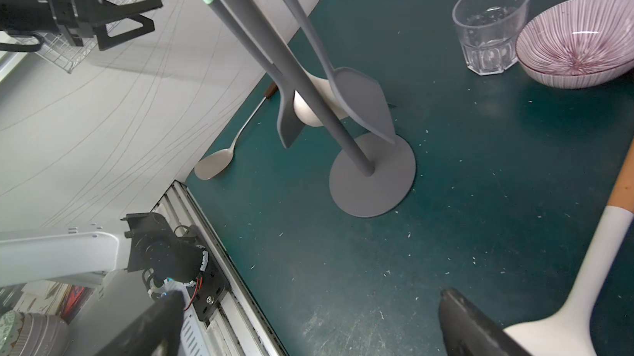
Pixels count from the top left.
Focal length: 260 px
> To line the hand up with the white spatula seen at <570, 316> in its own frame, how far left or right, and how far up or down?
You'd move 0.223 m right and 0.127 m down.
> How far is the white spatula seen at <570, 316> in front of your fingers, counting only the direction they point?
0.082 m.
